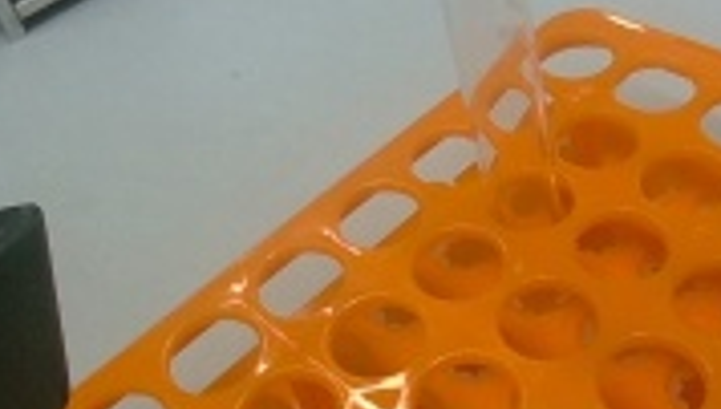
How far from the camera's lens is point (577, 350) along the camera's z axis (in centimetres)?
16.1

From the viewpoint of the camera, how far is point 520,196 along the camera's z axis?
179mm

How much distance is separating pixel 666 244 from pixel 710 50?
0.06m

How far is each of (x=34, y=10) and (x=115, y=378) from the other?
9.65 inches

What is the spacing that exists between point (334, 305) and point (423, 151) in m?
0.05

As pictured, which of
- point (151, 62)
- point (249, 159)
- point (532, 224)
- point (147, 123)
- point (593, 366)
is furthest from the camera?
point (151, 62)

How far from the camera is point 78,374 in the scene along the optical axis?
236mm

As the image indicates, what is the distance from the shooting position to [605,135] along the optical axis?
195mm

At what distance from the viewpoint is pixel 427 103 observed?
11.45 inches

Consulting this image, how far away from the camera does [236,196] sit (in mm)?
276

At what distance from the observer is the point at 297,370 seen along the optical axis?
0.16m

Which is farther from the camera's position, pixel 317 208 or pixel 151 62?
pixel 151 62

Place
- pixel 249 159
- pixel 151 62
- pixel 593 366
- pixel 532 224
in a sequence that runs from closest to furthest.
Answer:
pixel 593 366 → pixel 532 224 → pixel 249 159 → pixel 151 62

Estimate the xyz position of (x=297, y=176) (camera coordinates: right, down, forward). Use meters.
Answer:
(-0.019, -0.009, 0.277)

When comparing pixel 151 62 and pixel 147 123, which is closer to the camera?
pixel 147 123

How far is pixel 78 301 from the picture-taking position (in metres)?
0.26

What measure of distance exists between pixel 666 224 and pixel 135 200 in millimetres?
173

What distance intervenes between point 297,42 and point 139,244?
0.10m

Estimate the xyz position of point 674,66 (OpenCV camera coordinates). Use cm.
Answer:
(7.4, -3.2, 20.4)

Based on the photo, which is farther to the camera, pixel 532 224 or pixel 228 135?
pixel 228 135

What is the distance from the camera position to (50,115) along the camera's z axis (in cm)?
32.7

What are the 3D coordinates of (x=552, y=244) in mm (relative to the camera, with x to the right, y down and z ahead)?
(38, 8, 172)

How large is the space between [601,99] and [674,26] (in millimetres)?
114
